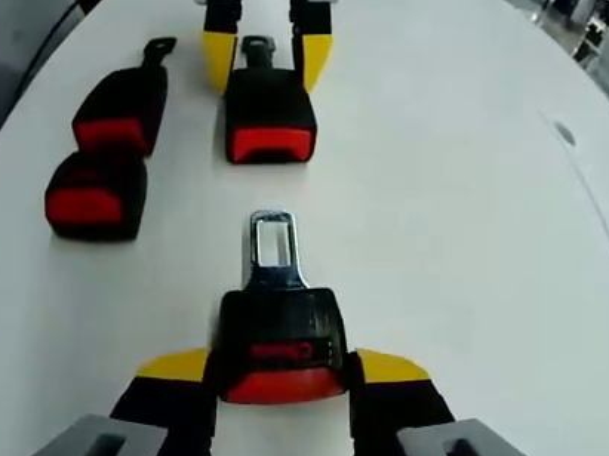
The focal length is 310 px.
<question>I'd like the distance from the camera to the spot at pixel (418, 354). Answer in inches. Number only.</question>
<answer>5.8</answer>
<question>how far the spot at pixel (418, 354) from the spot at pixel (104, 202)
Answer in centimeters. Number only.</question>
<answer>17.3</answer>
